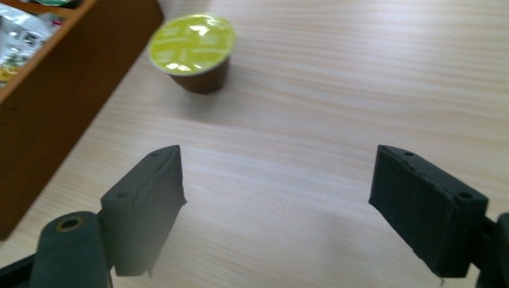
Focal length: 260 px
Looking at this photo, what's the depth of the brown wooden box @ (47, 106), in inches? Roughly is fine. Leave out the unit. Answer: 6
